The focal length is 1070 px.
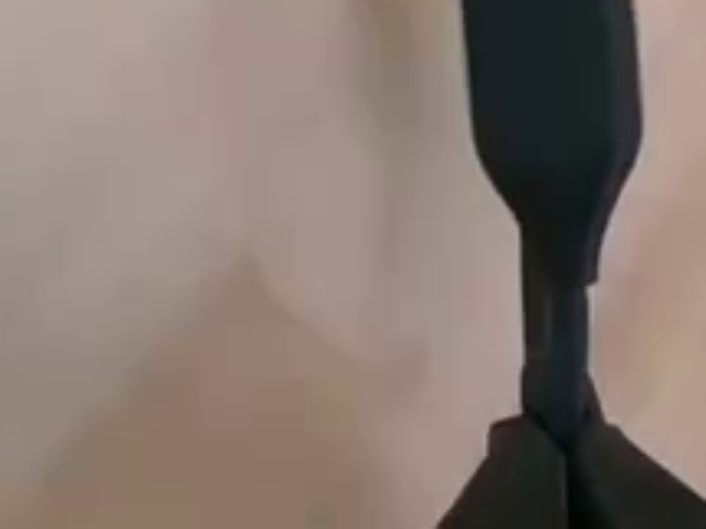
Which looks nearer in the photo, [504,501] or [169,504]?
[504,501]

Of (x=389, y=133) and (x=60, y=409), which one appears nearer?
(x=60, y=409)

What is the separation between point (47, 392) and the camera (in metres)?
0.111

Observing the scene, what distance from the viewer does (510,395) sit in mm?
142

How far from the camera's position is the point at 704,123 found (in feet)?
0.529

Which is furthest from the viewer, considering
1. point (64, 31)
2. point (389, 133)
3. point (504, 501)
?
point (389, 133)

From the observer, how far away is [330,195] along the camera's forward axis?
0.127 metres

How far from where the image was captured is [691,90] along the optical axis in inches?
6.29

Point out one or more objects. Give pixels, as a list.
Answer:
- USB cable (546,60)

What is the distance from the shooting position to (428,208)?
13.5 cm

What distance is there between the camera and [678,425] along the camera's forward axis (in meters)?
0.159

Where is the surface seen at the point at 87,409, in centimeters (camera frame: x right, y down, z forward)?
(-2.7, 1.5, 11.3)

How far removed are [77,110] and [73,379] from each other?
2.7 centimetres

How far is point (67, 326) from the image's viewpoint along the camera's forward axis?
11.2cm

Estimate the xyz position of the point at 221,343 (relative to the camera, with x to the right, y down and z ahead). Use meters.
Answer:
(-0.014, 0.009, 0.120)

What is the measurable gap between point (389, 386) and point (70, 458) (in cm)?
3.9
